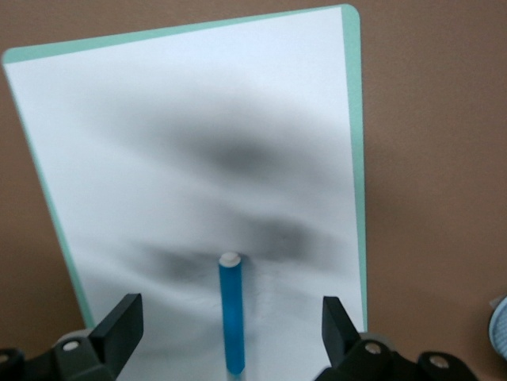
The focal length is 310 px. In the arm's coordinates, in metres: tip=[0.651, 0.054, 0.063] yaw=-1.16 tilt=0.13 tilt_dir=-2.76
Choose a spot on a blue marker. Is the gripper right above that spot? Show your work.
Blue marker: at (230, 263)
Where the gripper would land: (239, 255)
Error right in the image ≈ -0.006 m
Error up in the image ≈ -0.004 m
Image right, in the arm's axes = (cos(yaw), sin(yaw)) = (cos(-1.16), sin(-1.16)) = (0.399, -0.917)
Image up, in the arm's axes = (-sin(yaw), cos(yaw)) = (0.917, 0.399)
Move = error right × image right + error up × image up = -0.006 × (0.399, -0.917) + (-0.004) × (0.917, 0.399) = (-0.006, 0.004) m
New position = tip + move = (0.651, 0.054) + (-0.006, 0.004) = (0.645, 0.058) m
Distance to move = √((-0.006)² + 0.004²) = 0.007 m
Lined up (within 0.02 m)? 0.007 < 0.02, so yes
